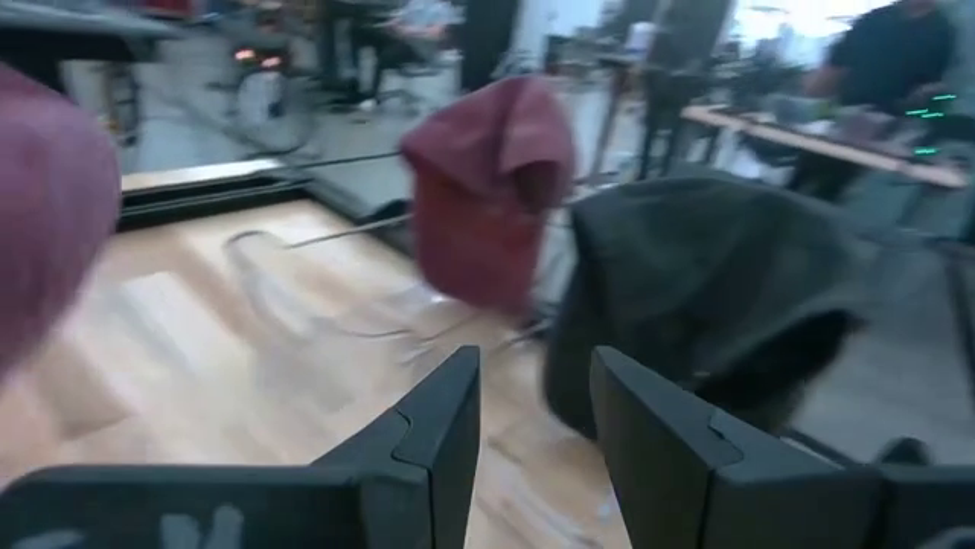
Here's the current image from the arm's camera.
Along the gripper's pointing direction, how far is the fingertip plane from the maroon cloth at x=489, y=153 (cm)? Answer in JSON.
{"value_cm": 39.6}
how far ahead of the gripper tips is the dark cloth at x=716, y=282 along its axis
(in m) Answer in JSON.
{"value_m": 0.221}
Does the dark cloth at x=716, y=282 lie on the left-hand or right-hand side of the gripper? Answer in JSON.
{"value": "right"}
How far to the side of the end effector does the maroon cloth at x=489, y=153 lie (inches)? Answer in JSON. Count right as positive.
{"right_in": -0.4}
